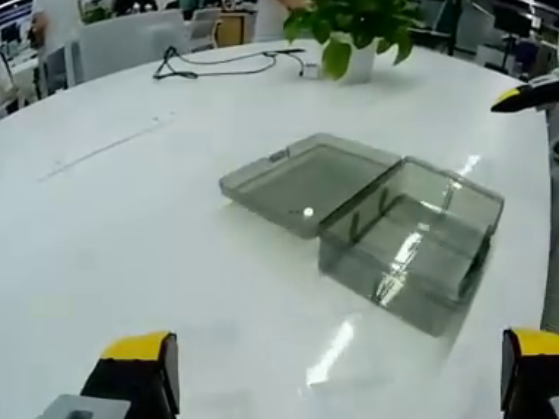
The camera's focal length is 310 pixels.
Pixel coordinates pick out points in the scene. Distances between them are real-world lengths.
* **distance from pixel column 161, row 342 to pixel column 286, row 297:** 13.7 centimeters
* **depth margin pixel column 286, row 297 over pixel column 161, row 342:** 12.7 centimeters
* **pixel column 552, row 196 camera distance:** 33.7 centimeters
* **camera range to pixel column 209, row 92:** 60.9 centimeters
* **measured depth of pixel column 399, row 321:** 20.0 centimeters
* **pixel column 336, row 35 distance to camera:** 60.6 centimeters
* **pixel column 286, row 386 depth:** 16.8 centimeters
